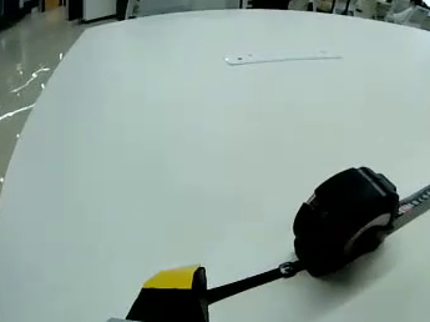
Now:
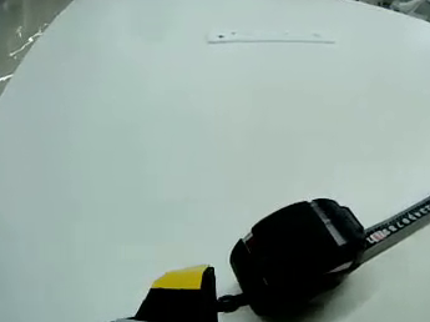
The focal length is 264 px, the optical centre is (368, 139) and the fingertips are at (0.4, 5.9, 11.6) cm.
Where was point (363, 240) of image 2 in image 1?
[396, 200]
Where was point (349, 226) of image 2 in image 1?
[386, 186]
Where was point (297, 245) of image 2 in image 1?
[351, 199]
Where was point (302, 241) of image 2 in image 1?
[353, 196]
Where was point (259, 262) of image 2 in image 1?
[322, 217]
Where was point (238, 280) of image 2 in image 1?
[295, 248]
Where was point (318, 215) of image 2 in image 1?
[364, 177]
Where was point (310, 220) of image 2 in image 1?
[359, 180]
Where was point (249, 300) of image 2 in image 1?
[306, 265]
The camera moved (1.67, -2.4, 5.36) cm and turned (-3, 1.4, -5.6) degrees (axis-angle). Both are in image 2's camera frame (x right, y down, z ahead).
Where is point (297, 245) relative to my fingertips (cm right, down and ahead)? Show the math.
Same point in image 1: (351, 199)
Lens distortion: too large to triangulate
Depth: about 12.4 cm
Right of the camera: about -3.6 cm
Down from the camera: about 5.4 cm
Offset = (right, down, depth) - fingertips = (-3.6, 5.4, 12.4) - (0.4, 5.9, 11.6) = (-4.0, -0.5, 0.8) cm
Between the fingers? maybe
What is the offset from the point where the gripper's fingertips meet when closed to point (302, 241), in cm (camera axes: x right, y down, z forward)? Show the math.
Same point in image 1: (353, 196)
Lens distortion: too large to triangulate
Depth: about 12.5 cm
Right of the camera: about -3.4 cm
Down from the camera: about 5.2 cm
Offset = (right, down, depth) - fingertips = (-3.4, 5.2, 12.5) - (0.4, 5.9, 11.6) = (-3.8, -0.7, 0.9) cm
Between the fingers? maybe
